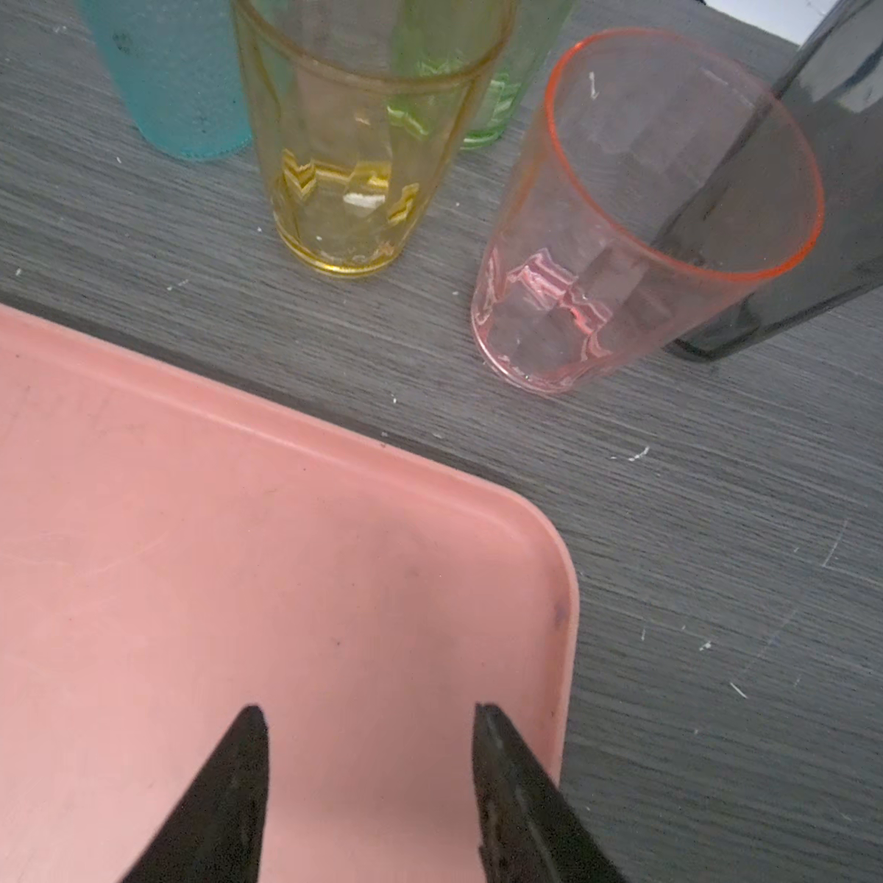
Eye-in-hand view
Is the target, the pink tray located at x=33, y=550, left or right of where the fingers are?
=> Left
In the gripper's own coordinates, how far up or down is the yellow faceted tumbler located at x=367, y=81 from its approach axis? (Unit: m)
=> 0.109 meters up
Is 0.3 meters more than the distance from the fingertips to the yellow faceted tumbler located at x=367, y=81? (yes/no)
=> Yes
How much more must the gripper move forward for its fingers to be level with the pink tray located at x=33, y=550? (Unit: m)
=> 0.068 meters
